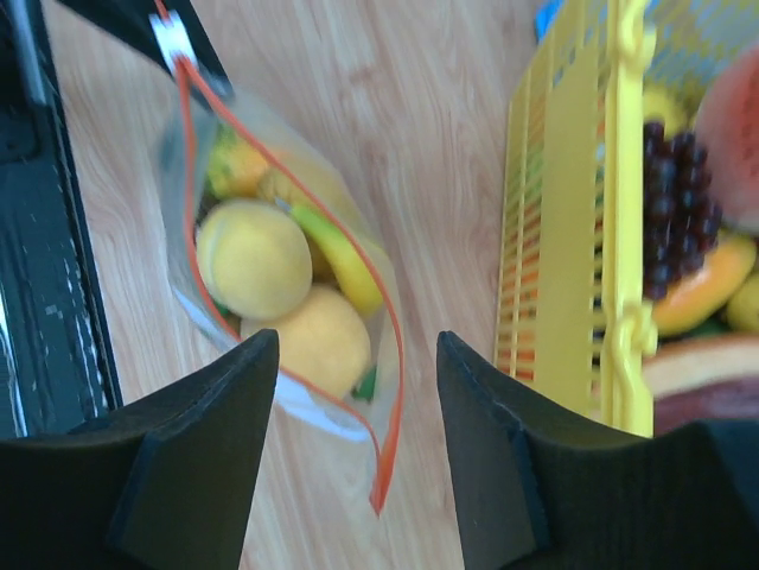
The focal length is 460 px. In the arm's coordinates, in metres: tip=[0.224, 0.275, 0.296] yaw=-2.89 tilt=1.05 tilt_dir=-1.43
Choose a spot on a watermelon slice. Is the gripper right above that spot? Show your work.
Watermelon slice: at (728, 112)
Where the gripper would land: (326, 351)
Error right in the picture ~ 0.319 m
Error up in the picture ~ 0.191 m
Picture right, in the arm's axes = (cos(yaw), sin(yaw)) = (cos(-2.89), sin(-2.89)) = (-0.969, -0.249)
Picture up, in the arm's axes = (-sin(yaw), cos(yaw)) = (0.249, -0.969)
Move = error right * picture right + error up * picture up = 0.319 * (-0.969, -0.249) + 0.191 * (0.249, -0.969) = (-0.262, -0.265) m
Target = tip + move = (0.224, 0.275) + (-0.262, -0.265) = (-0.038, 0.010) m
Distance to move = sqrt((-0.262)**2 + (-0.265)**2) = 0.373 m
Lined up (within 0.02 m)? 0.373 >= 0.02, so no
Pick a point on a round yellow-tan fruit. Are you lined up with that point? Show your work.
Round yellow-tan fruit: at (254, 255)
Where the gripper would land: (326, 351)
Error right in the picture ~ -0.039 m
Error up in the picture ~ 0.047 m
Picture right, in the arm's axes = (cos(yaw), sin(yaw)) = (cos(-2.89), sin(-2.89)) = (-0.969, -0.249)
Picture up, in the arm's axes = (-sin(yaw), cos(yaw)) = (0.249, -0.969)
Move = error right * picture right + error up * picture up = -0.039 * (-0.969, -0.249) + 0.047 * (0.249, -0.969) = (0.049, -0.036) m
Target = tip + move = (0.224, 0.275) + (0.049, -0.036) = (0.273, 0.239) m
Distance to move = sqrt(0.049**2 + (-0.036)**2) = 0.061 m
Lined up (within 0.02 m)? 0.061 >= 0.02, so no
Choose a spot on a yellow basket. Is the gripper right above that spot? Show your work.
Yellow basket: at (575, 333)
Where the gripper would land: (326, 351)
Error right in the picture ~ 0.152 m
Error up in the picture ~ 0.012 m
Picture right, in the arm's axes = (cos(yaw), sin(yaw)) = (cos(-2.89), sin(-2.89)) = (-0.969, -0.249)
Picture up, in the arm's axes = (-sin(yaw), cos(yaw)) = (0.249, -0.969)
Move = error right * picture right + error up * picture up = 0.152 * (-0.969, -0.249) + 0.012 * (0.249, -0.969) = (-0.144, -0.049) m
Target = tip + move = (0.224, 0.275) + (-0.144, -0.049) = (0.080, 0.226) m
Distance to move = sqrt((-0.144)**2 + (-0.049)**2) = 0.152 m
Lined up (within 0.02 m)? 0.152 >= 0.02, so no
